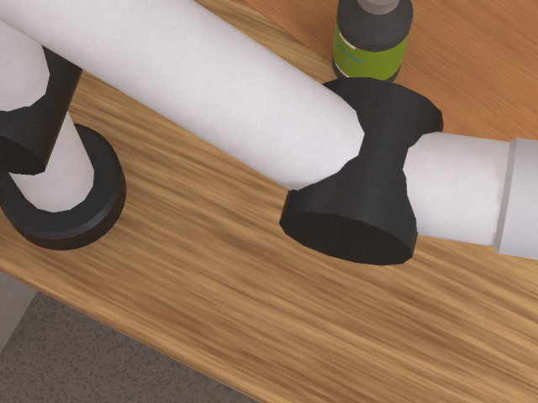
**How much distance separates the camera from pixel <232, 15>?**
80.8 cm from the camera.

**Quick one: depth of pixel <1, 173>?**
I'd say 72.5 cm.

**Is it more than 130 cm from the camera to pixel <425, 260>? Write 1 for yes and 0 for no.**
0

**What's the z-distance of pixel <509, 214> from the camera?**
Pixel <509, 214> sits about 48.0 cm away.

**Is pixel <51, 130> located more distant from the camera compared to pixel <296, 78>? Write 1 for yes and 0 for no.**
1

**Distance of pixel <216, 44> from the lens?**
It's roughly 45.4 cm from the lens.

